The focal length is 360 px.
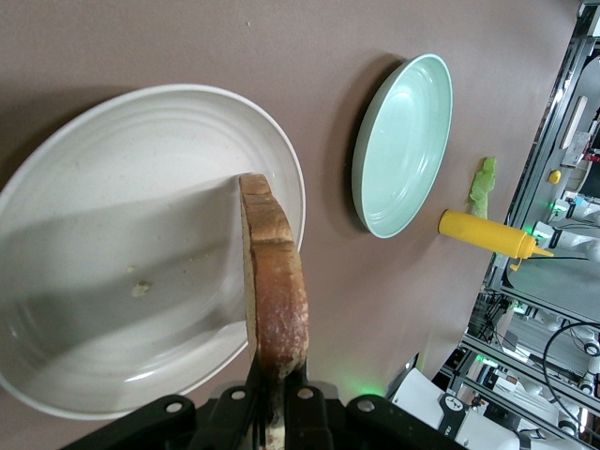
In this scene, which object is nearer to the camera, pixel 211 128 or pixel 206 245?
pixel 211 128

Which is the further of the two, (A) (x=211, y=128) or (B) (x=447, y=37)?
(B) (x=447, y=37)

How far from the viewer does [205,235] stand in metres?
0.245

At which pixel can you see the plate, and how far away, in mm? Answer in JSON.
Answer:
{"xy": [112, 235], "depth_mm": 190}

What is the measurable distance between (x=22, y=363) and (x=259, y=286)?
0.132 meters

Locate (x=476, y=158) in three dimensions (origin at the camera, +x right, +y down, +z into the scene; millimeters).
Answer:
(353, -143, 735)

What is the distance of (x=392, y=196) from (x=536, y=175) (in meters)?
1.749

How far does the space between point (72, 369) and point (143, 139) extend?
0.430ft

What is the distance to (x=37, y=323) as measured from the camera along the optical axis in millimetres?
173

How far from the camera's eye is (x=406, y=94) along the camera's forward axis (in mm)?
392

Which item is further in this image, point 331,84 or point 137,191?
point 331,84

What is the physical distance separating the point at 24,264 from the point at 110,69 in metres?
0.099

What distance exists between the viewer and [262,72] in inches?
9.69

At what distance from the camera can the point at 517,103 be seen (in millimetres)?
849

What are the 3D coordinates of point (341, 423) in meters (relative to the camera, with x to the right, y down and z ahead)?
(0.012, 0.059, 0.109)

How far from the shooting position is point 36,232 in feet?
0.520

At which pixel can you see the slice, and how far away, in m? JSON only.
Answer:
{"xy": [275, 281], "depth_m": 0.131}

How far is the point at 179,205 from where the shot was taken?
0.220m

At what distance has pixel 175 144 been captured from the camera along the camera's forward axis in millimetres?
205
